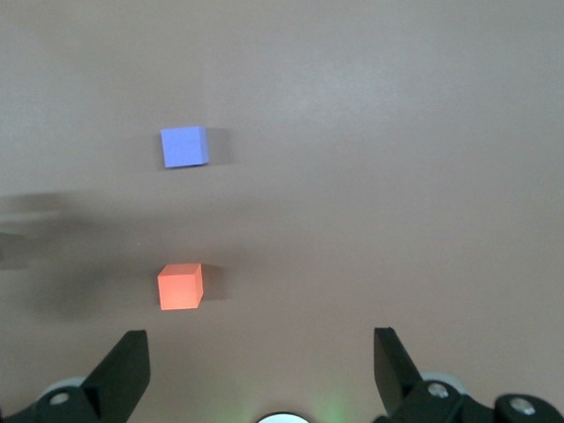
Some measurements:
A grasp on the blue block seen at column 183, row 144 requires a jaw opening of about 2.7 in.
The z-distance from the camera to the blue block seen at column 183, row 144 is 23.8 in.
